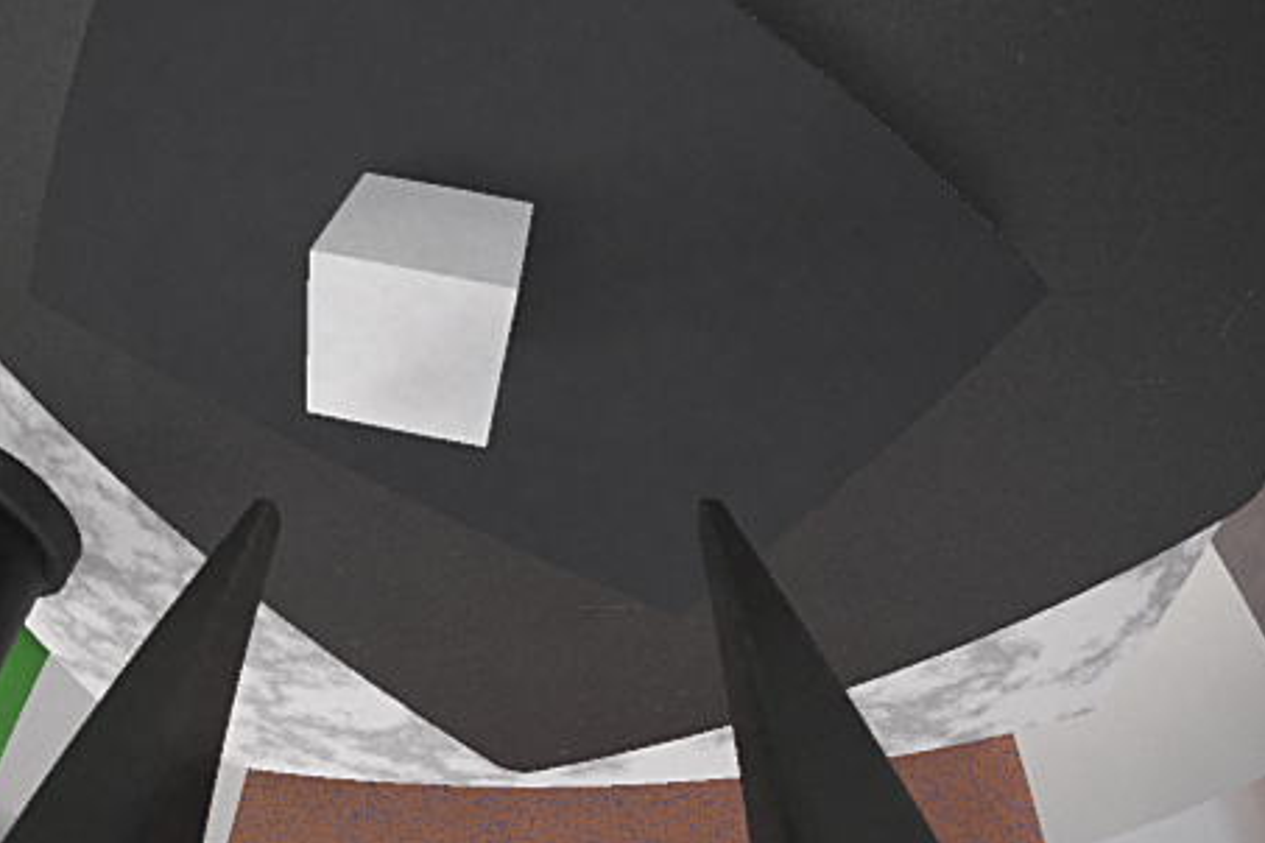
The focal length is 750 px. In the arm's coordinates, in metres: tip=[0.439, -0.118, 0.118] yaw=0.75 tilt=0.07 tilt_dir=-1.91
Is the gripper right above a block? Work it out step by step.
Block: at (414, 305)
Where the gripper would land: (517, 309)
Offset right in the picture ≈ -0.015 m
Offset up in the picture ≈ 0.024 m
Picture right, in the arm's axes = (cos(yaw), sin(yaw)) = (cos(0.75), sin(0.75)) = (0.732, 0.682)
Picture up, in the arm's axes = (-sin(yaw), cos(yaw)) = (-0.682, 0.732)
Move = offset right * picture right + offset up * picture up = -0.015 * (0.732, 0.682) + 0.024 * (-0.682, 0.732) = (-0.027, 0.007) m
Target = tip + move = (0.439, -0.118) + (-0.027, 0.007) = (0.412, -0.111) m
Length of the move = sqrt((-0.027)^2 + 0.007^2) = 0.028 m
Lined up (within 0.02 m)? 0.028 >= 0.02, so no
